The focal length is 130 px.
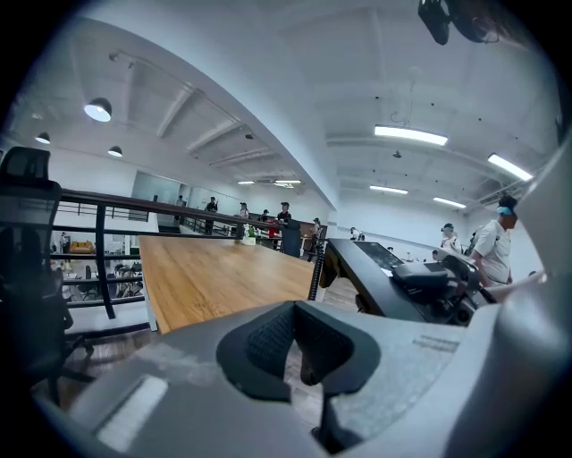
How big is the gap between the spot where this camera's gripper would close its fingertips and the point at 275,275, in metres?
0.60

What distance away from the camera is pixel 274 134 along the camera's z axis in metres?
1.68

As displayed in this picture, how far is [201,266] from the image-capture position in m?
0.56

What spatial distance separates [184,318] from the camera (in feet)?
0.84

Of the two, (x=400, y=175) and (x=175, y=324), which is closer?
(x=175, y=324)

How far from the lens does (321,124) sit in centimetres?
280.3

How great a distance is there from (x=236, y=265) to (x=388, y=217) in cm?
612.0

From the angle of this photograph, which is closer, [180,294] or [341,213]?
[180,294]

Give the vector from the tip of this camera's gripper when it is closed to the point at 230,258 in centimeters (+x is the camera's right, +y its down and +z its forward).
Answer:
(-36.1, 9.3, 66.4)

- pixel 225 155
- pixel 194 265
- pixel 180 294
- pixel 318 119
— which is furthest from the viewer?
pixel 225 155

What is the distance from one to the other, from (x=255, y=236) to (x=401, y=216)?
604.0 cm

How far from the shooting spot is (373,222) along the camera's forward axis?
5093 millimetres

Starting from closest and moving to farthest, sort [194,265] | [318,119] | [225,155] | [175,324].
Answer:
1. [175,324]
2. [194,265]
3. [318,119]
4. [225,155]

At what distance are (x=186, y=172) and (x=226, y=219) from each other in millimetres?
5982

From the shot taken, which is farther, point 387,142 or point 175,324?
point 387,142

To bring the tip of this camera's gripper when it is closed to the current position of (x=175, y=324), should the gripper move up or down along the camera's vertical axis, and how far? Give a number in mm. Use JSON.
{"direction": "down", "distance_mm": 162}

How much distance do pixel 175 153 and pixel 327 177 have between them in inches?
249.73

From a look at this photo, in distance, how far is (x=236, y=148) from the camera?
4728 millimetres

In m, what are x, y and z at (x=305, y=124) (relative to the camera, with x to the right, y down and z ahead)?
(0.335, -2.186, 2.259)

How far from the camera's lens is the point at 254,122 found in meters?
1.43

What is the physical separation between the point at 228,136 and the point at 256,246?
4.82 meters

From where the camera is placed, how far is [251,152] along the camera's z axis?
187.21 inches

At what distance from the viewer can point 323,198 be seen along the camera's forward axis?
4.46m

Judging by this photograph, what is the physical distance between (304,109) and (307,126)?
0.35 metres

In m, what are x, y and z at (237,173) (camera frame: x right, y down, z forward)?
(-2.656, -3.164, 6.418)

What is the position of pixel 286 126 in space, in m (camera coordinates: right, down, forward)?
(-0.032, -1.726, 1.834)

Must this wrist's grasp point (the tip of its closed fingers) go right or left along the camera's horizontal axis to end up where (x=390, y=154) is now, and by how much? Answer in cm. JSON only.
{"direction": "right", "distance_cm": 292.3}
